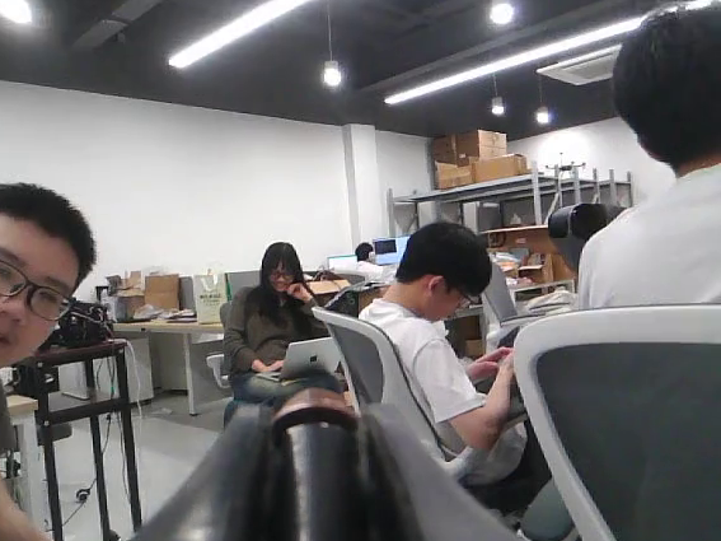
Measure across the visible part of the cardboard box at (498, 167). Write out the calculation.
Physical span ≈ 58.6 cm
Edge pixels: (471, 172), (526, 163)
Apparent span = √((526 - 471)² + (172 - 163)²) = 56 px
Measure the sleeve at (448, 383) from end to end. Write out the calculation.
Physical span ≈ 19.4 cm
Edge pixels: (430, 342), (462, 413)
Apparent span = √((462 - 430)² + (413 - 342)²) = 78 px
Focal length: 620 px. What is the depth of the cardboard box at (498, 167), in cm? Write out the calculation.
Distance from the camera = focal length × physical span / apparent span = 620 × 58.6 / 56 = 648.8 cm
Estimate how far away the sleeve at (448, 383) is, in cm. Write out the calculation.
Distance from the camera = focal length × physical span / apparent span = 620 × 19.4 / 78 = 154.2 cm
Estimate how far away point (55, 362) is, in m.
2.041
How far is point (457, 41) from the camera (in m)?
6.272
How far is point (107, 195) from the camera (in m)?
5.457
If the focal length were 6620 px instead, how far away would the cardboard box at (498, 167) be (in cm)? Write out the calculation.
Distance from the camera = focal length × physical span / apparent span = 6620 × 58.6 / 56 = 6927.4 cm
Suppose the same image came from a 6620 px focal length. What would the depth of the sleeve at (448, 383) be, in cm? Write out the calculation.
Distance from the camera = focal length × physical span / apparent span = 6620 × 19.4 / 78 = 1646.5 cm
